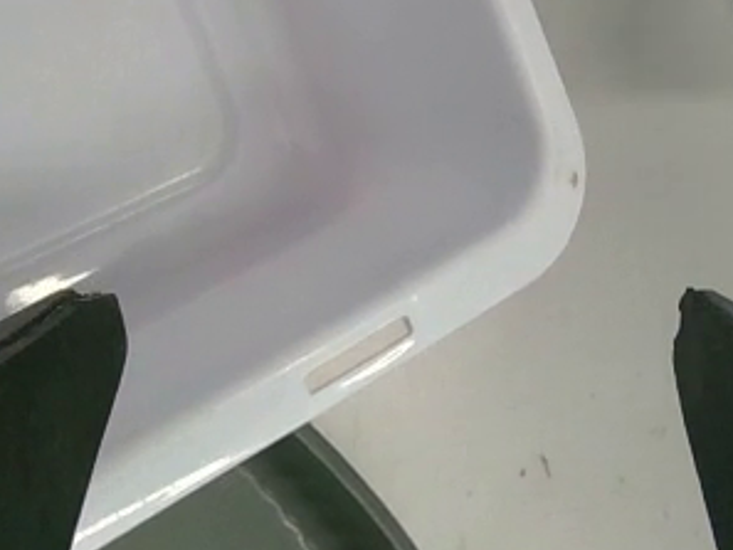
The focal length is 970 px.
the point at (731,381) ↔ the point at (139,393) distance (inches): 8.0
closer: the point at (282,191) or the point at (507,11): point at (507,11)
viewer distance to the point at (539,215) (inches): 12.5
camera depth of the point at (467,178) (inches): 13.6
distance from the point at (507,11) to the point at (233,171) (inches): 6.4
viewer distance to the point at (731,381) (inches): 4.9
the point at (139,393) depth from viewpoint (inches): 11.5
